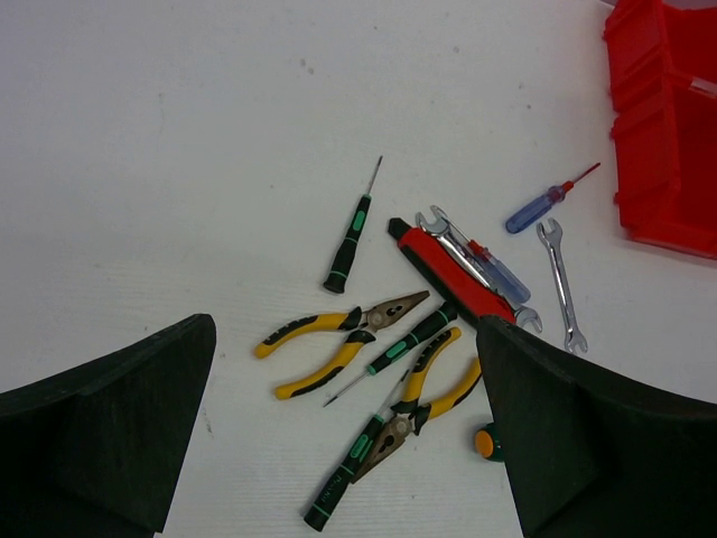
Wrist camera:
> In this image, is the spot at <145, 416> over 2.1in away from the camera? (yes/no)
Yes
> What's the range from the camera to the spot at <275, 491>? Use a full sentence.
Seen from the camera, the spot at <275, 491> lies at a depth of 13.3in.
> Let me know the depth of the spot at <312, 444>. Use a full sentence.
Along the camera's viewing axis, the spot at <312, 444> is 13.9in out.
> Find the distance between the spot at <139, 356> and the camera. Use a full sentence.
The camera depth at the spot at <139, 356> is 4.0in.
> Is it more than 36in from the camera to the spot at <653, 353>? (yes/no)
No
> Can you estimate how far the spot at <653, 353> is from the spot at <275, 491>? Use a full sentence.
distance from the spot at <275, 491> to the spot at <653, 353> is roughly 16.8in
